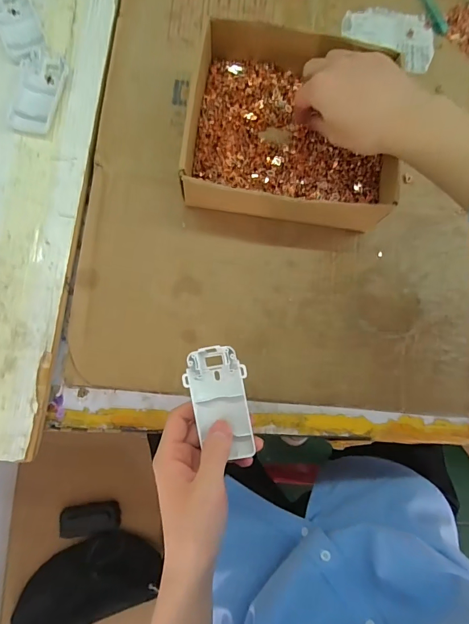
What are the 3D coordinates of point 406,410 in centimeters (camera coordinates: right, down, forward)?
(18.1, 10.4, 39.8)

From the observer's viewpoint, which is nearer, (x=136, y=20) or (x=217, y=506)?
(x=217, y=506)

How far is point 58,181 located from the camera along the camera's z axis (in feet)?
1.31

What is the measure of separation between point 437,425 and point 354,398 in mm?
93

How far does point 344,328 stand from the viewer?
411 mm

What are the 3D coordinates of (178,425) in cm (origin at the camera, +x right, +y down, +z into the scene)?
(-4.8, 9.7, 32.3)

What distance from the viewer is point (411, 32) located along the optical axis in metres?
0.47

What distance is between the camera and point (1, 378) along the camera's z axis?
0.36 meters

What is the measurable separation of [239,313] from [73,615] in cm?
66.9

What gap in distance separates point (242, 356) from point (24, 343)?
0.706ft

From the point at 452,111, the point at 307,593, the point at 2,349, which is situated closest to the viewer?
the point at 452,111

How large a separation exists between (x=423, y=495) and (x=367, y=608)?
0.17 meters

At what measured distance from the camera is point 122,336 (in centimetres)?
39.4

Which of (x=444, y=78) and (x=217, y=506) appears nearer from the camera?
(x=217, y=506)

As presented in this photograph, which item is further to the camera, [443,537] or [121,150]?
[443,537]

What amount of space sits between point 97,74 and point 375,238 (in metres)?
0.36

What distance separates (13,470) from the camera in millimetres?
688

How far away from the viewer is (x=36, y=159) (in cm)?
40.6

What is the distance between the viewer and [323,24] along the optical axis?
1.527ft

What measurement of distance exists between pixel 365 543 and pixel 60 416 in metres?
0.35

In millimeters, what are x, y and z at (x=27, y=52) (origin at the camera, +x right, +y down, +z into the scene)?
(-227, -285, 415)

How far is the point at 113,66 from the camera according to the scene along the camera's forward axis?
17.05 inches

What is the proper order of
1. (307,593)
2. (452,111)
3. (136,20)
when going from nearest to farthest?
(452,111)
(307,593)
(136,20)
